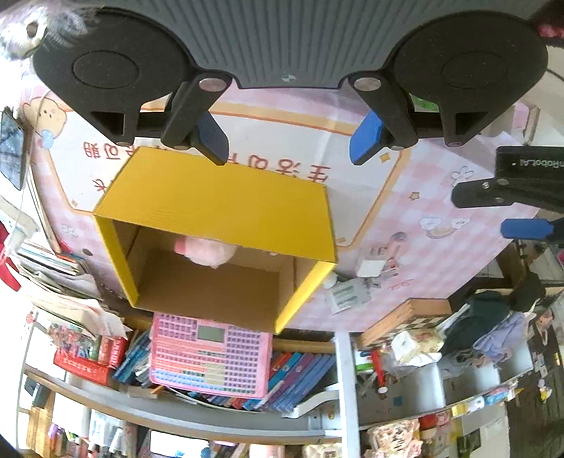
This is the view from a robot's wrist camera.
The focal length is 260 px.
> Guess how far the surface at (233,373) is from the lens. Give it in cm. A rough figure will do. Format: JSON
{"result_cm": 60}
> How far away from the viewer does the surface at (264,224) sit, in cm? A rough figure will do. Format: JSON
{"result_cm": 25}
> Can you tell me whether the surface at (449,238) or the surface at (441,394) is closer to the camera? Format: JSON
{"result": "surface at (449,238)"}
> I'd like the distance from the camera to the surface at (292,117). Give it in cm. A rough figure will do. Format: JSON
{"result_cm": 26}
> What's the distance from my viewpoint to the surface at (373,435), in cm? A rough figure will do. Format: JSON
{"result_cm": 53}
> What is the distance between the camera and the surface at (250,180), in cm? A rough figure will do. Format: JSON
{"result_cm": 29}
